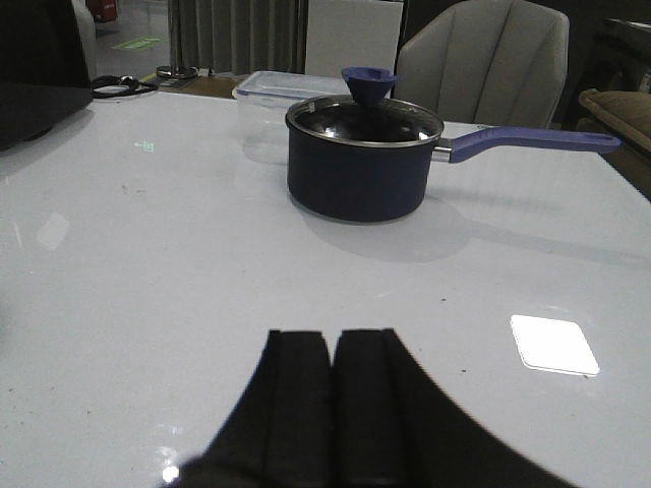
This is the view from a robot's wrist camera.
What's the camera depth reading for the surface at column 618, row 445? About 0.311 m.
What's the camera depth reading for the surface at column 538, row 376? About 0.358 m.
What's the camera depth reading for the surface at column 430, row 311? About 0.412 m.
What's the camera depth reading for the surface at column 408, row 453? About 0.079 m.
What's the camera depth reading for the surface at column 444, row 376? About 0.350 m.
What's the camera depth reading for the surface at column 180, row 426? About 0.296 m.
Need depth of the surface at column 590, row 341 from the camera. About 0.398 m.
